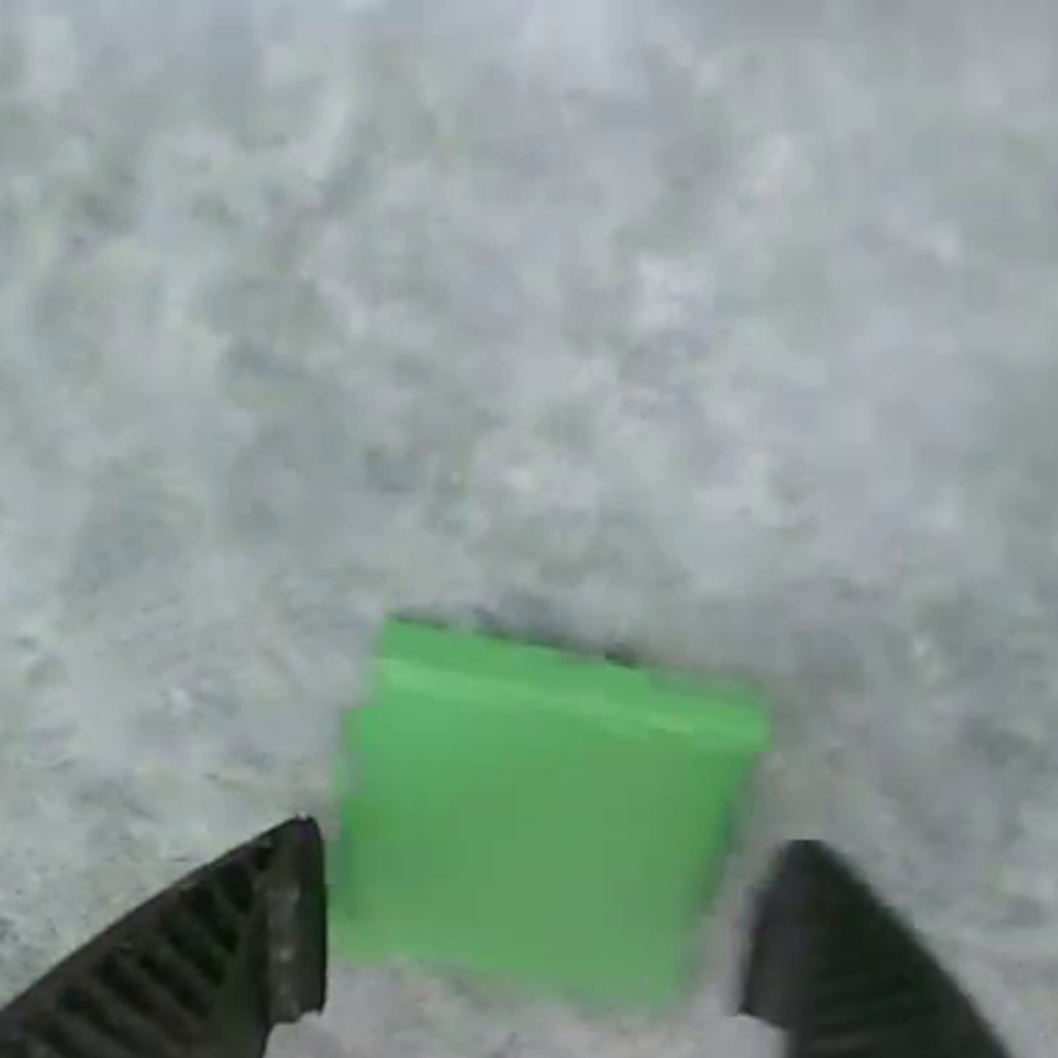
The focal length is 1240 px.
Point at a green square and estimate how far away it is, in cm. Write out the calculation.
Pixel: (545, 808)
Opposite edges: (337, 782), (726, 853)
Apparent size = √((726 − 337)² + (853 − 782)²) = 395 px
Physical size ≈ 3.7 cm
Distance from the camera = focal length × physical size ÷ apparent size = 1240 × 3.7 ÷ 395 = 11.6 cm
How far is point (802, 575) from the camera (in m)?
0.11
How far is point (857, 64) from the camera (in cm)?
9.1
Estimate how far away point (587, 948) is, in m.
0.12
